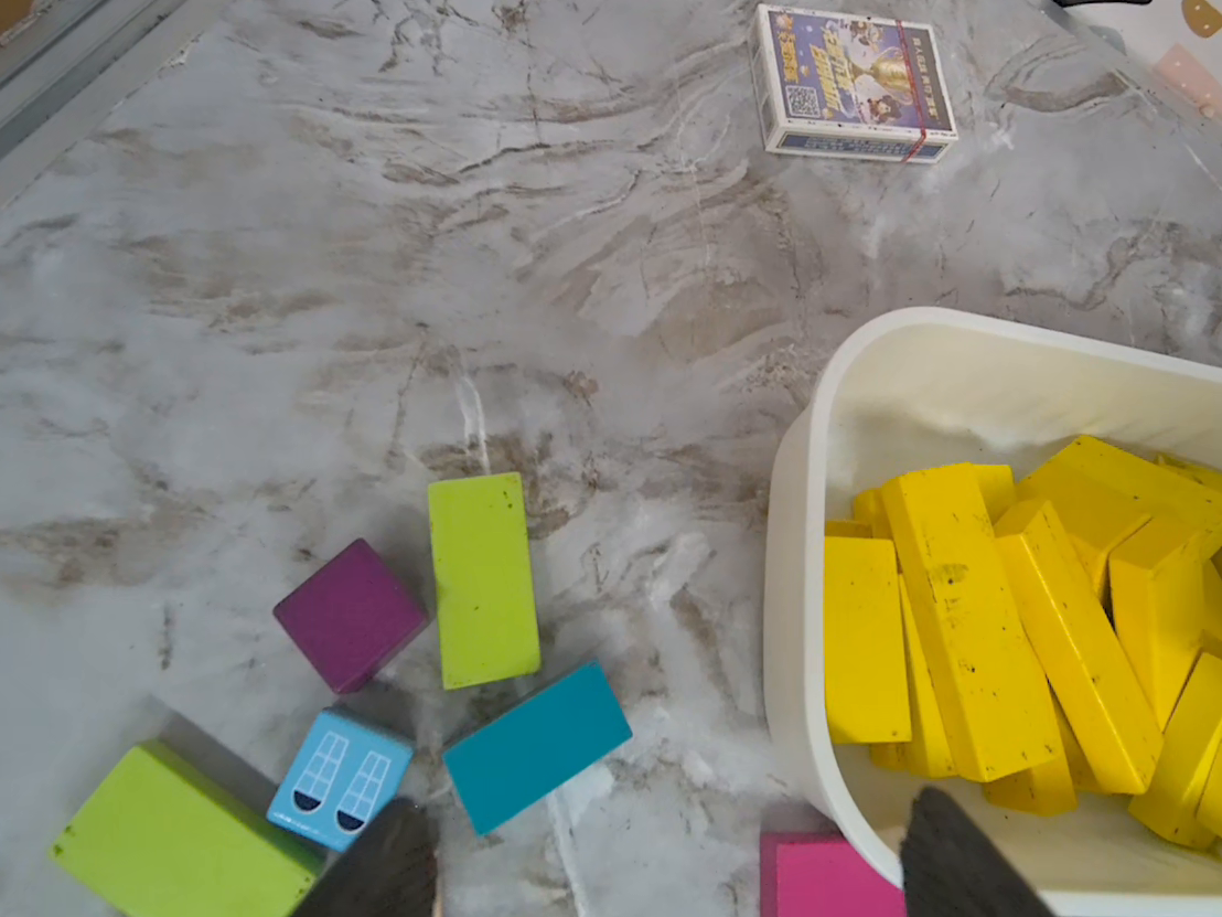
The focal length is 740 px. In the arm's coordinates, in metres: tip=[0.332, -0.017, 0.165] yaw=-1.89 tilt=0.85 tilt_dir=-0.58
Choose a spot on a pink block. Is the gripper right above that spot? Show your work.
Pink block: at (827, 903)
Where the gripper would land: (547, 755)
Gap right in the image ≈ 0.090 m
Gap up in the image ≈ -0.042 m
Image right, in the arm's axes = (cos(yaw), sin(yaw)) = (cos(-1.89), sin(-1.89)) = (-0.314, -0.949)
Image up, in the arm's axes = (-sin(yaw), cos(yaw)) = (0.949, -0.314)
Move = gap right · image right + gap up · image up = 0.090 · (-0.314, -0.949) + (-0.042) · (0.949, -0.314) = (-0.068, -0.072) m
Goal = tip + move = (0.332, -0.017) + (-0.068, -0.072) = (0.264, -0.089) m
Length of the move = √((-0.068)² + (-0.072)²) = 0.099 m
Lined up (within 0.02 m)? 0.099 ≥ 0.02, so no
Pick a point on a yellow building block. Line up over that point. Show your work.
Yellow building block: at (1070, 632)
Where the gripper would land: (547, 755)
Gap right in the image ≈ 0.161 m
Gap up in the image ≈ 0.032 m
Image right, in the arm's axes = (cos(yaw), sin(yaw)) = (cos(-1.89), sin(-1.89)) = (-0.314, -0.949)
Image up, in the arm's axes = (-sin(yaw), cos(yaw)) = (0.949, -0.314)
Move = gap right · image right + gap up · image up = 0.161 · (-0.314, -0.949) + 0.032 · (0.949, -0.314) = (-0.020, -0.163) m
Goal = tip + move = (0.332, -0.017) + (-0.020, -0.163) = (0.312, -0.180) m
Length of the move = √((-0.020)² + (-0.163)²) = 0.164 m
Lined up before moving (within 0.02 m)? 0.164 ≥ 0.02, so no
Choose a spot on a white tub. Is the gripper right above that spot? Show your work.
White tub: at (938, 388)
Where the gripper would land: (547, 755)
Gap right in the image ≈ 0.138 m
Gap up in the image ≈ 0.115 m
Image right, in the arm's axes = (cos(yaw), sin(yaw)) = (cos(-1.89), sin(-1.89)) = (-0.314, -0.949)
Image up, in the arm's axes = (-sin(yaw), cos(yaw)) = (0.949, -0.314)
Move = gap right · image right + gap up · image up = 0.138 · (-0.314, -0.949) + 0.115 · (0.949, -0.314) = (0.066, -0.167) m
Goal = tip + move = (0.332, -0.017) + (0.066, -0.167) = (0.398, -0.184) m
Length of the move = √(0.066² + (-0.167)²) = 0.180 m
Lined up (within 0.02 m)? 0.180 ≥ 0.02, so no
